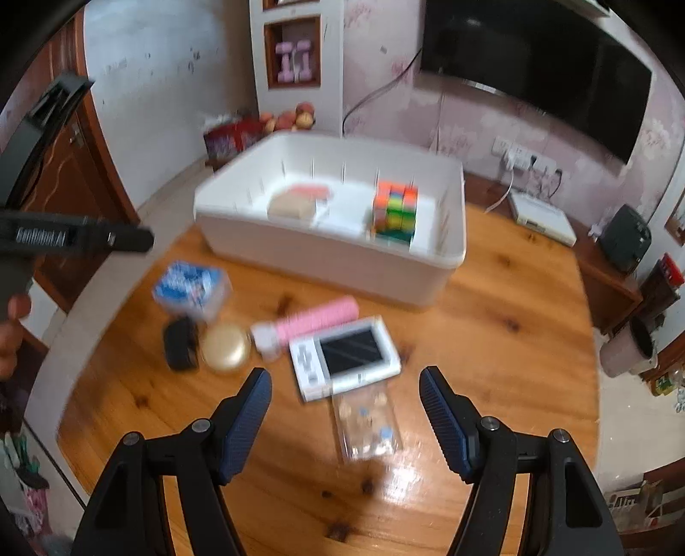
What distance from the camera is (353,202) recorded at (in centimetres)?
40.0

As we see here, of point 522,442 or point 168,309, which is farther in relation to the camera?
point 168,309

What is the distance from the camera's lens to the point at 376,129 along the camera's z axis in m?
1.10

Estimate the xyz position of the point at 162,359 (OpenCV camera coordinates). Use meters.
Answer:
(-0.206, 0.064, 0.239)

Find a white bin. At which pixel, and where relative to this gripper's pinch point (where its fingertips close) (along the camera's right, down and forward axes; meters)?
[343,261], offset (-0.004, -0.076, 0.125)

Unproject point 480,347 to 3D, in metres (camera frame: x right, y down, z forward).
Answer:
(0.145, 0.050, 0.258)

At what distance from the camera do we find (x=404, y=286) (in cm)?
25.5

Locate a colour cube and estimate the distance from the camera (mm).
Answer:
(395,208), 309 mm

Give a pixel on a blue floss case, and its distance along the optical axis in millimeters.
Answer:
[189,285], 256 millimeters

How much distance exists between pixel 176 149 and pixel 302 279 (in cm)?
222.3

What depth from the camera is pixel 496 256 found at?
13.46 inches

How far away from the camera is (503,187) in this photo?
1048mm

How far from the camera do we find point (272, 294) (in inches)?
11.53

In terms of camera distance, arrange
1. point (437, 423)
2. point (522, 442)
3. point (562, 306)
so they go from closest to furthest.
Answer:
point (522, 442), point (437, 423), point (562, 306)

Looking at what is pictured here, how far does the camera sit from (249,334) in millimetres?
263

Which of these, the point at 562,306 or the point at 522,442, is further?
the point at 562,306

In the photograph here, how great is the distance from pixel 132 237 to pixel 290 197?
22.4cm

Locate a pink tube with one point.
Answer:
(311,323)

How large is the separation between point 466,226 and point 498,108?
3.123 feet

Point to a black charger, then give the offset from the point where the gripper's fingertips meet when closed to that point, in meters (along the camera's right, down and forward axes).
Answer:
(182, 343), offset (-0.165, 0.005, 0.098)

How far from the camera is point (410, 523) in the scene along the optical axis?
160mm

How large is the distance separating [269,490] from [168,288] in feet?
0.78

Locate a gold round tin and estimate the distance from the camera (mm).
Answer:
(226, 347), 234 mm
